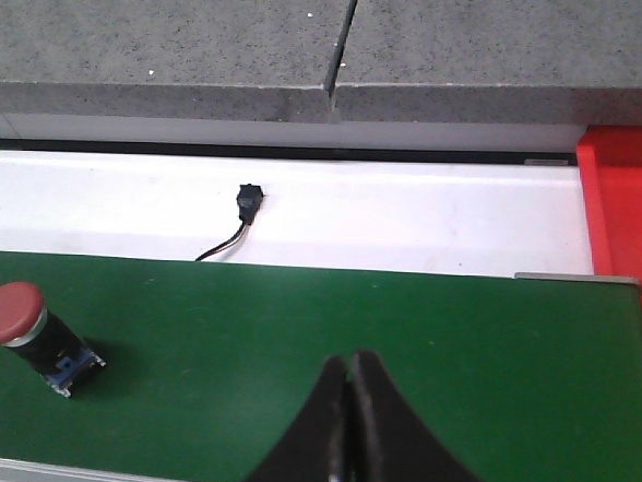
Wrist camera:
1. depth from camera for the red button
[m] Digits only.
0.286
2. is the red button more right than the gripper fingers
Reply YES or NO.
NO
